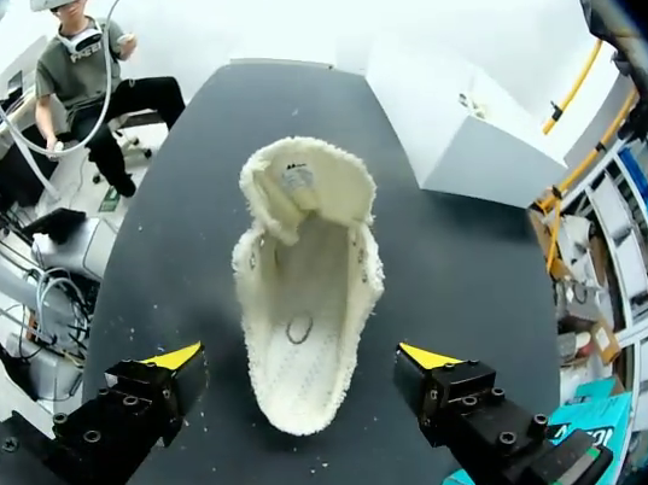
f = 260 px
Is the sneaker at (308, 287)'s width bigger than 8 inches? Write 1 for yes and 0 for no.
0

